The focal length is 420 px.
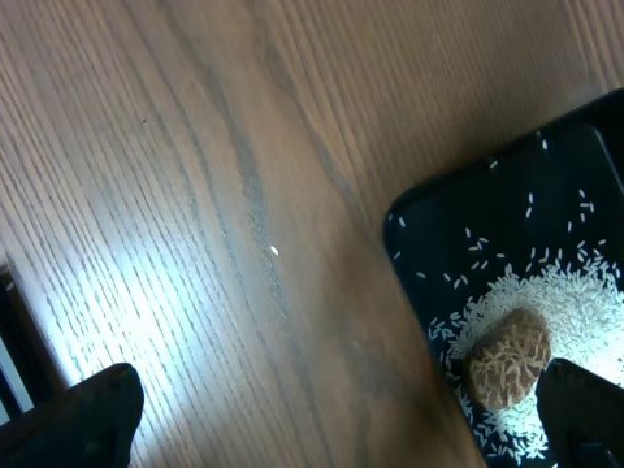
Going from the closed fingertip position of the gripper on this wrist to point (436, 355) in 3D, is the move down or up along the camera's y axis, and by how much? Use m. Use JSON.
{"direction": "down", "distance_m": 0.044}

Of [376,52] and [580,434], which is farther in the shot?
[376,52]

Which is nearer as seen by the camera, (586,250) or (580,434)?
(580,434)

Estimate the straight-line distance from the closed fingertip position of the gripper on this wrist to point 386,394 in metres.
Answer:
0.19

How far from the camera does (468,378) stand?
0.25 metres

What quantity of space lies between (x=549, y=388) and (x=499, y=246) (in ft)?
0.63

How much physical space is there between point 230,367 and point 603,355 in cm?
24.6

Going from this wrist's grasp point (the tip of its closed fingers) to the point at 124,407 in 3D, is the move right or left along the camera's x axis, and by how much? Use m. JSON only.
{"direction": "left", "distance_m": 0.045}

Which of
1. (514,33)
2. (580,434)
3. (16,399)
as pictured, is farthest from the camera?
(514,33)

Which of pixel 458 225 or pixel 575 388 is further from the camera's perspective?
pixel 458 225

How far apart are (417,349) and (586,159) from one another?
170 mm

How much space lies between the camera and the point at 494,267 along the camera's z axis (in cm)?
26.6

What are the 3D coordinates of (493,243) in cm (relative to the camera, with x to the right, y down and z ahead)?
(11.8, 0.6, 26.6)

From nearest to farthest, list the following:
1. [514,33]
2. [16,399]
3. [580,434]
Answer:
[580,434] → [16,399] → [514,33]

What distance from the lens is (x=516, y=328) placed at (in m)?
0.25

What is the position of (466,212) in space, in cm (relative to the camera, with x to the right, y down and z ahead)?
(9.9, -1.4, 26.5)

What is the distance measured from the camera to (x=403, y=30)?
10.31 inches

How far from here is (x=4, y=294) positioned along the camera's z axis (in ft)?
0.82

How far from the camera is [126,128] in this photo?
25.4cm

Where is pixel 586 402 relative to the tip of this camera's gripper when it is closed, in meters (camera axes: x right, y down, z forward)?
(0.045, -0.002, -0.020)

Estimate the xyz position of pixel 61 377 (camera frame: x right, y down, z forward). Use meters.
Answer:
(-0.144, 0.083, 0.253)

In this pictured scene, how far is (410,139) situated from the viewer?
0.26 meters

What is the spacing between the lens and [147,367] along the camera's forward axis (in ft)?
0.84

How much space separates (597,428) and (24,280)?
0.28 meters

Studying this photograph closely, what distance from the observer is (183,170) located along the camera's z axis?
0.840ft

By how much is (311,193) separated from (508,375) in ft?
0.53
